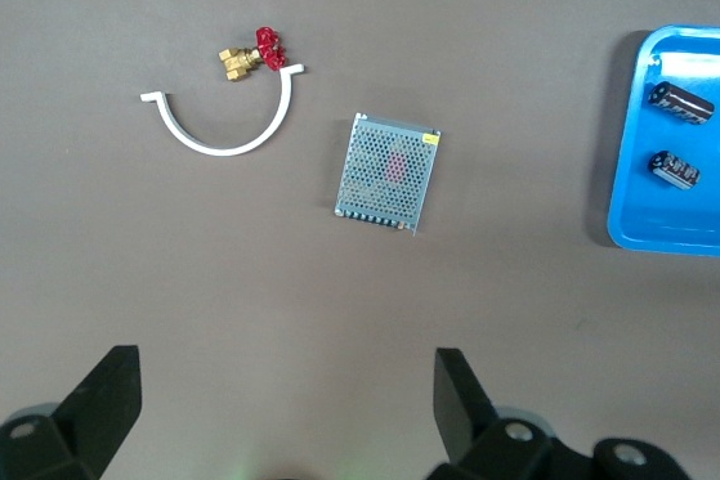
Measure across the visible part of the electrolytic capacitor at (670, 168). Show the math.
Physical size ≈ 6.0 cm
Opposite edges: (652, 157), (696, 183)
Size in pixels = sqrt((696 - 652)^2 + (183 - 157)^2) = 51 px
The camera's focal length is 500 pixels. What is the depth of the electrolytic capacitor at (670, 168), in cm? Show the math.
Depth = focal length * physical size / size in pixels = 500 * 6.0 / 51 = 58.8 cm
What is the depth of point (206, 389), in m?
0.690
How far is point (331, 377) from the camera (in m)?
0.679
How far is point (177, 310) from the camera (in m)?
0.671
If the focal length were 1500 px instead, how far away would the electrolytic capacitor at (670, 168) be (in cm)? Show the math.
Depth = focal length * physical size / size in pixels = 1500 * 6.0 / 51 = 176.5 cm
